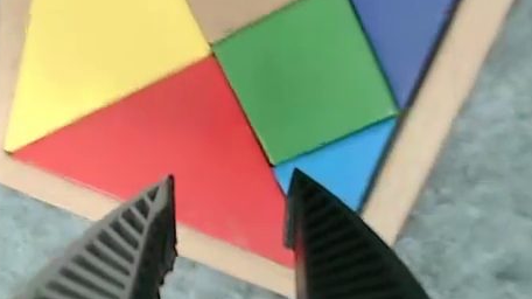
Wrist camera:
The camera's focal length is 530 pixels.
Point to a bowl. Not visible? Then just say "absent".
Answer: absent
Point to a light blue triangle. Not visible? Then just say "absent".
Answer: (343, 161)
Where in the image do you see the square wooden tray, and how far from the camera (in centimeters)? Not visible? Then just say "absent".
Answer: (452, 57), 13 cm
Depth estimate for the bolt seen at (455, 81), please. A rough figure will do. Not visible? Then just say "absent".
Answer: absent
